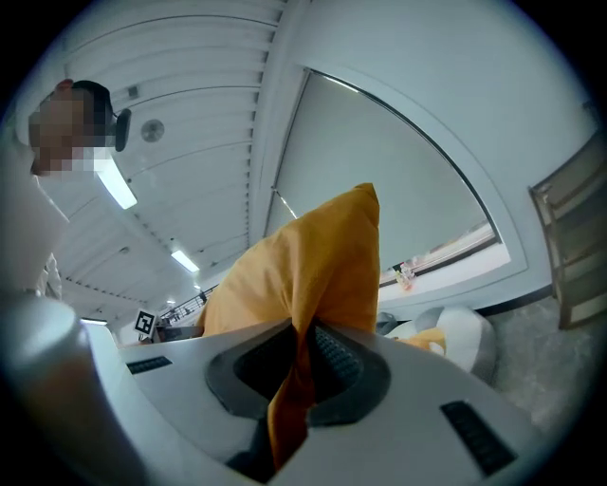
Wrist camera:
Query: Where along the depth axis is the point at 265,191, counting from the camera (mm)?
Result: 2391 millimetres
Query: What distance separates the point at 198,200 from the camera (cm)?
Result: 198.3 centimetres
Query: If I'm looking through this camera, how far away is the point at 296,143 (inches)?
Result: 61.8 inches
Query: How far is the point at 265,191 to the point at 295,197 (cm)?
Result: 70.1 centimetres
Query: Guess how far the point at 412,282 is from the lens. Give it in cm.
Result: 108.3 centimetres
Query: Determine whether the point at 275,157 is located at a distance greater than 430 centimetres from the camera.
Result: no
